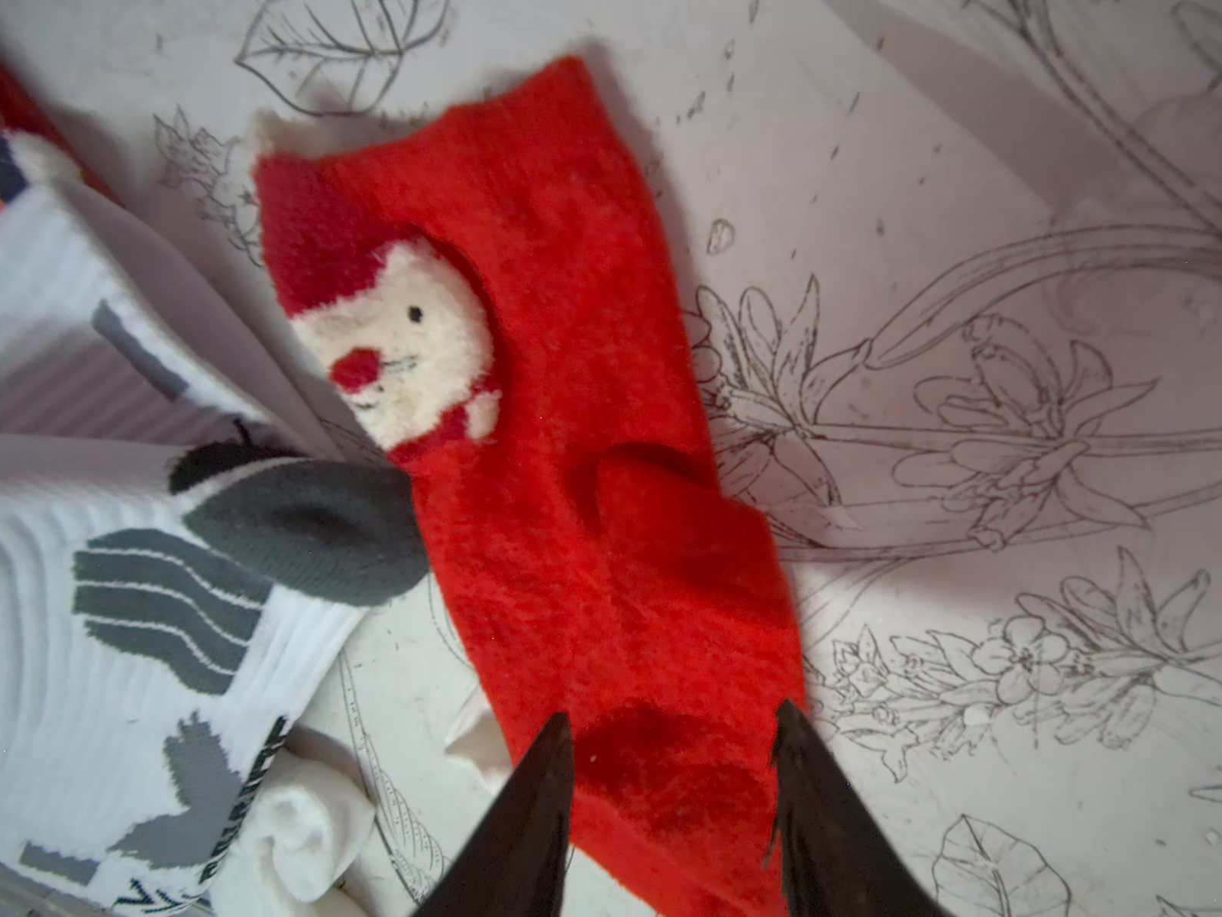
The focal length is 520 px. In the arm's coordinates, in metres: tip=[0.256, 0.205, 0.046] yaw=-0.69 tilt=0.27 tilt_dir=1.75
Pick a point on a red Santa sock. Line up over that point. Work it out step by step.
Red Santa sock: pixel (612, 578)
Where the gripper would land: (701, 641)
Offset right in the image ≈ -0.020 m
Offset up in the image ≈ 0.016 m
Image right, in the arm's axes = (cos(yaw), sin(yaw)) = (cos(-0.69), sin(-0.69)) = (0.771, -0.637)
Image up, in the arm's axes = (-sin(yaw), cos(yaw)) = (0.637, 0.771)
Move = offset right × image right + offset up × image up = -0.020 × (0.771, -0.637) + 0.016 × (0.637, 0.771) = (-0.005, 0.025) m
Goal = tip + move = (0.256, 0.205) + (-0.005, 0.025) = (0.251, 0.230) m
Distance to move = √((-0.005)² + 0.025²) = 0.025 m
Lined up to begin with (within 0.02 m)? 0.025 ≥ 0.02, so no
